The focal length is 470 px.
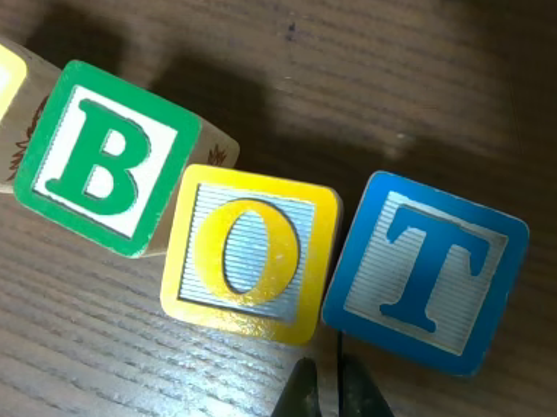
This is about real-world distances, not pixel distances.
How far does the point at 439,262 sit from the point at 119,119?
65 mm

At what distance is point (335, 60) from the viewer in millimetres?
117

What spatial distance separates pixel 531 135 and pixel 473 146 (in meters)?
0.014

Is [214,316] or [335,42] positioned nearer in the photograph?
[214,316]

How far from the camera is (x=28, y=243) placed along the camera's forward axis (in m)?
0.129

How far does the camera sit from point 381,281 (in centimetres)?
8.3

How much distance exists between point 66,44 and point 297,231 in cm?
8.6

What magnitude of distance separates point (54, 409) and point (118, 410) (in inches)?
0.69

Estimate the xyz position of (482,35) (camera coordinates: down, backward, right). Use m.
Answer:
(-0.042, -0.111, 0.049)

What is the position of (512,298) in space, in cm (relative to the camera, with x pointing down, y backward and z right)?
(2.1, -10.7, 5.6)

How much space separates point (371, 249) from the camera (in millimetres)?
84

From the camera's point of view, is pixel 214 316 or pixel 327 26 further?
pixel 327 26

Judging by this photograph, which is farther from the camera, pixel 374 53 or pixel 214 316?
pixel 374 53

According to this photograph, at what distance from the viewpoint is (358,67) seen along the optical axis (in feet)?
0.379

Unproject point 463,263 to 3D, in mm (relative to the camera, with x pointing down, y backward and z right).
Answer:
(10, -81, 33)

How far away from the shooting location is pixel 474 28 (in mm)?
111

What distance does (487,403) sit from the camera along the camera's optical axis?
10.7 cm

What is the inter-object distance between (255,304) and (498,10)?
0.089m

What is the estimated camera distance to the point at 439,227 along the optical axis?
3.22 inches

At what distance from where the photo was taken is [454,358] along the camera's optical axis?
0.263ft
